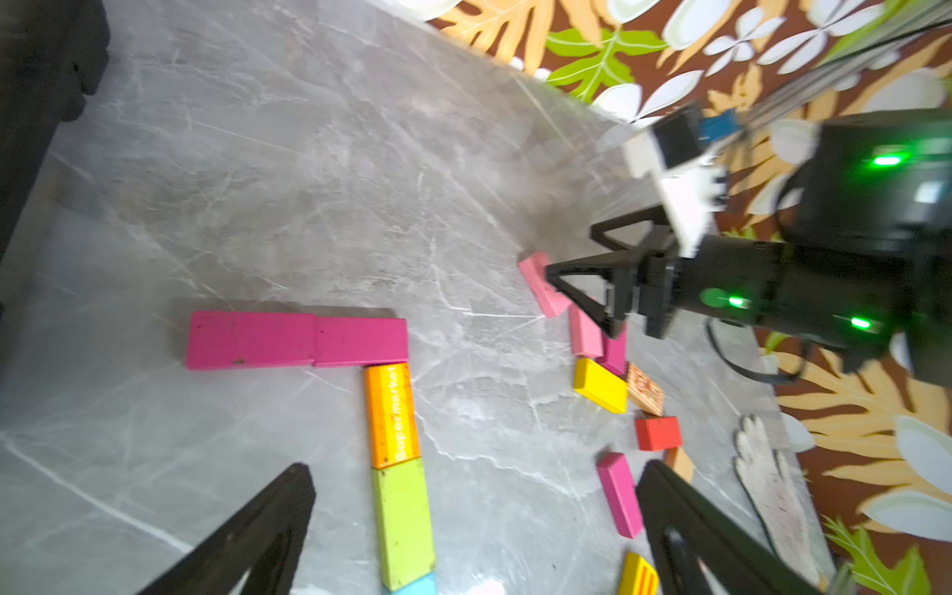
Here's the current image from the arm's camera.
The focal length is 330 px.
I need to line up with the orange block at pixel (391,414). How far sideways (cm)?

5.3cm to the left.

Quick one: lateral offset from the jaws to the green block at pixel (404,523) (cm)?

4.2cm to the left.

Forward distance along the gripper's pointing direction, fingertips to the green block at pixel (404,523) (cm)?

5.9cm.

After a 20cm push forward along its pointing axis, is the end effector still shy of the orange block at pixel (391,414)? True or false?

False.

How far should the fingers shift up or down, in the wrist frame, to be in line with the green block at pixel (404,523) (cm)?

11.9cm down.

